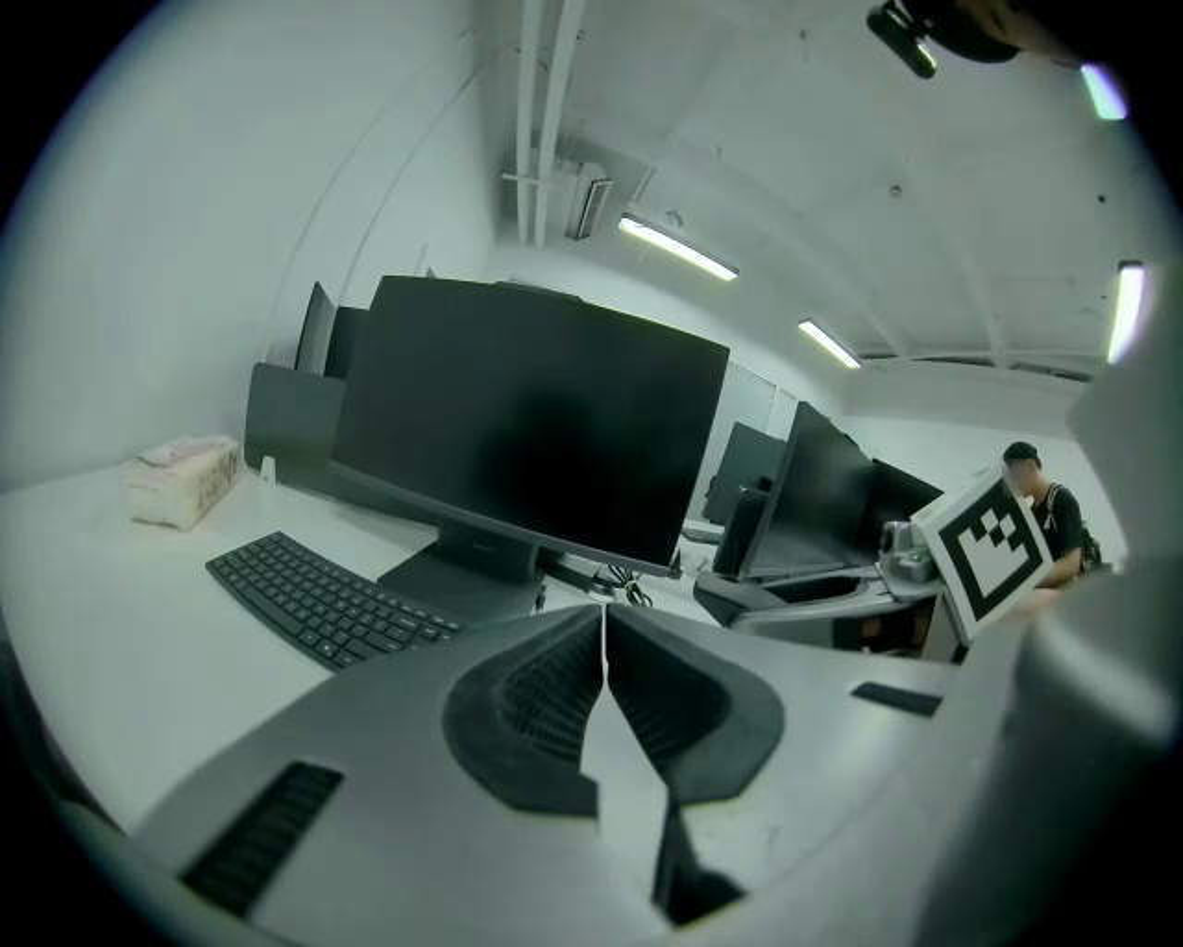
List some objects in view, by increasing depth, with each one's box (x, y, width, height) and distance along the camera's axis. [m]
- black computer monitor: [333, 277, 395, 337], 0.341 m
- black computer monitor: [739, 401, 135, 178], 0.492 m
- black computer monitor: [704, 422, 82, 103], 0.841 m
- fluorescent ceiling light: [617, 215, 121, 66], 1.848 m

